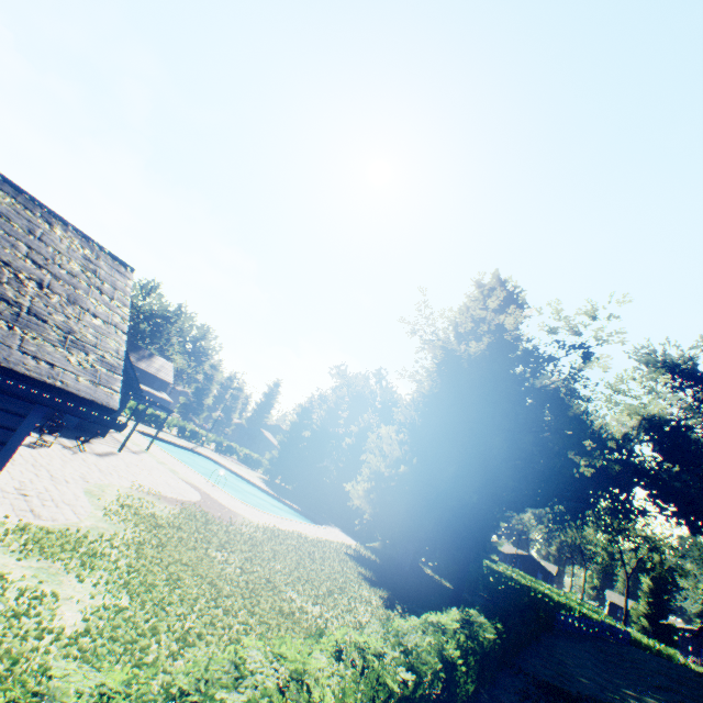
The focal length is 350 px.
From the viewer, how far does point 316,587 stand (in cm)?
1299

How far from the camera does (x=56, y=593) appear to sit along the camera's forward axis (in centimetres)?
628

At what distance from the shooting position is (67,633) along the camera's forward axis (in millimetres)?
5605

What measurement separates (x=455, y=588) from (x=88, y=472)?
68.0 feet

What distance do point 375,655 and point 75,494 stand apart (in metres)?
10.7

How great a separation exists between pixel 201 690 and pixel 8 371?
12.3ft

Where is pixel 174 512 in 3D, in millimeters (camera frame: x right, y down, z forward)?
(-6995, 6345, 13859)

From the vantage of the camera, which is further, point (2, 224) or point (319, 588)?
point (319, 588)

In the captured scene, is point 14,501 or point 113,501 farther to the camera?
point 113,501

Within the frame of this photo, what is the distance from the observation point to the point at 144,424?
135 feet

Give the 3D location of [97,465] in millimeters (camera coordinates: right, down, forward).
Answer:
(-11349, 5074, 15688)

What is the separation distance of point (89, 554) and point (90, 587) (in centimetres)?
128

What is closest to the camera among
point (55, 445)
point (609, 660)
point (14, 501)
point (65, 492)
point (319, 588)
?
point (14, 501)

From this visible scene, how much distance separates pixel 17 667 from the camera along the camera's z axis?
4.61 m

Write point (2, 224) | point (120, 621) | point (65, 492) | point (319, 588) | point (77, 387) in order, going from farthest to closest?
1. point (319, 588)
2. point (65, 492)
3. point (120, 621)
4. point (2, 224)
5. point (77, 387)

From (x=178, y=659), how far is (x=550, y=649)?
2496 cm

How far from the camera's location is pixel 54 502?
10.0m

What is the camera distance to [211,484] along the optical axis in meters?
23.4

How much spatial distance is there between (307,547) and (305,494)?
958 inches

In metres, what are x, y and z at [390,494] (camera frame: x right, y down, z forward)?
(2.65, 9.73, 23.86)

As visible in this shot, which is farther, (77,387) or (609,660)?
(609,660)

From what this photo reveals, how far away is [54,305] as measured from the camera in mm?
4719

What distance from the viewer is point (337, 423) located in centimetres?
4444
